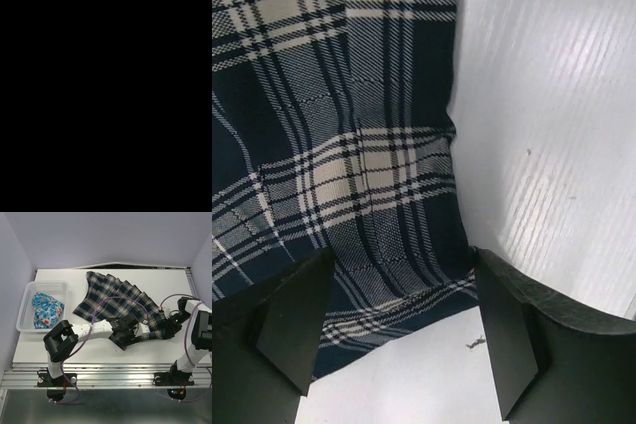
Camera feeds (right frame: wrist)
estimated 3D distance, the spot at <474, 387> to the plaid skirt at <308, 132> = 18 cm.
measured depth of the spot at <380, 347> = 21 cm.
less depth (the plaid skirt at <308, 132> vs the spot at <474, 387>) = The plaid skirt at <308, 132>.
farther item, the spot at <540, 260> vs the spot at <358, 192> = The spot at <540, 260>.
